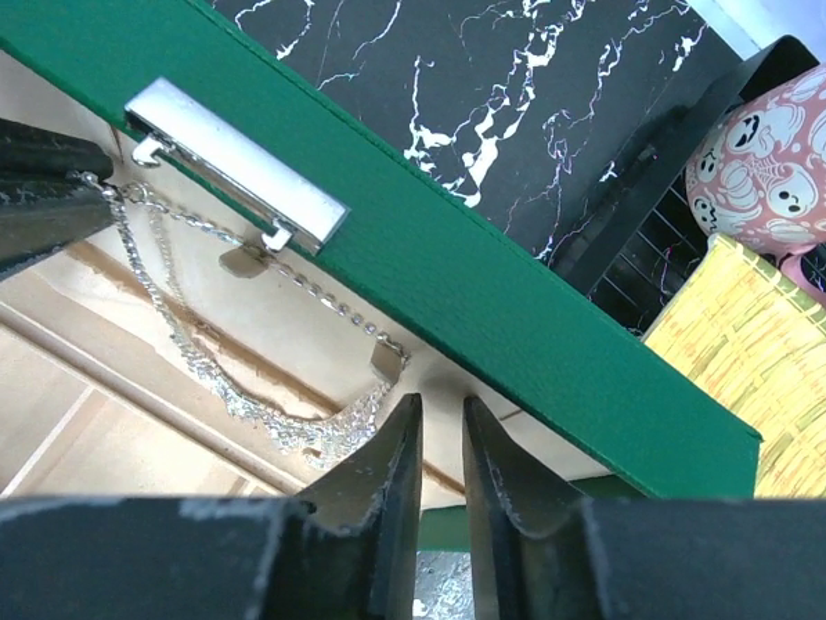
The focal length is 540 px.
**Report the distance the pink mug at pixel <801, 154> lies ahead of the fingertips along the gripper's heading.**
Around 14.3 centimeters

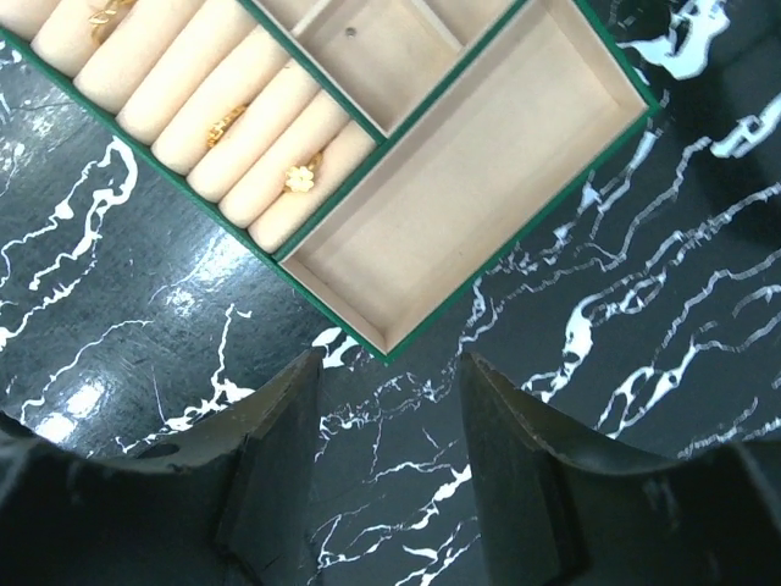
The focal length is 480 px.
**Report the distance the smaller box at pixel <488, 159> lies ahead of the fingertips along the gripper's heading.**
Around 9.8 centimeters

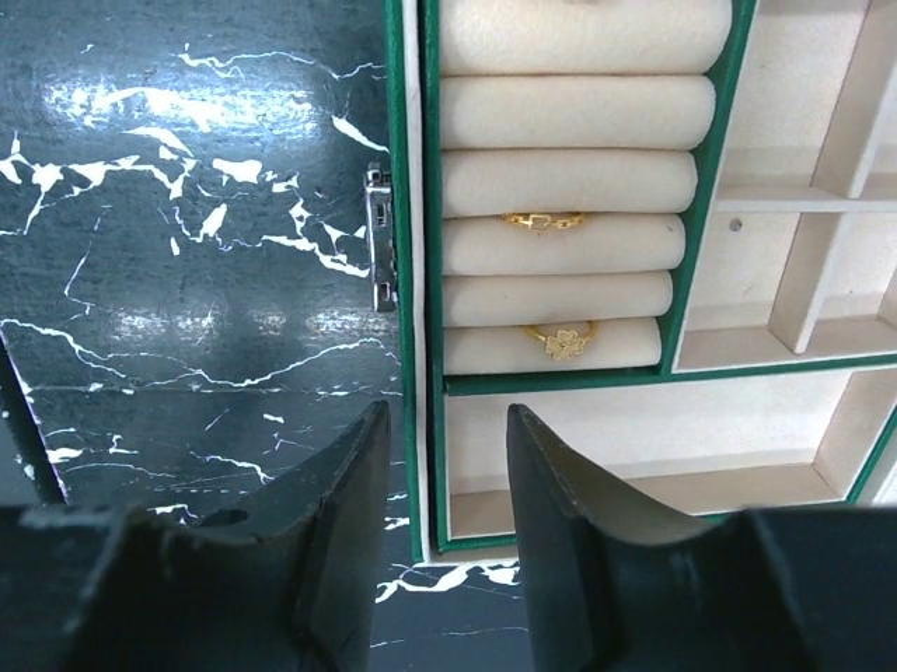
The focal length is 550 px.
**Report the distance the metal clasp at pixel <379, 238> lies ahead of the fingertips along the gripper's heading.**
Around 2.1 centimeters

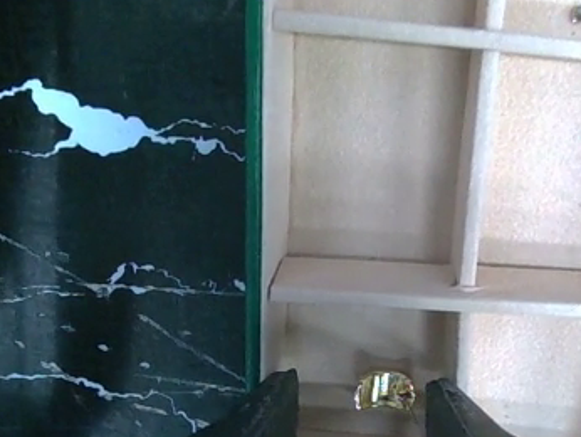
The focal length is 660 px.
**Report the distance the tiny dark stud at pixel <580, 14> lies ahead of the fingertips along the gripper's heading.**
Around 4.2 centimeters

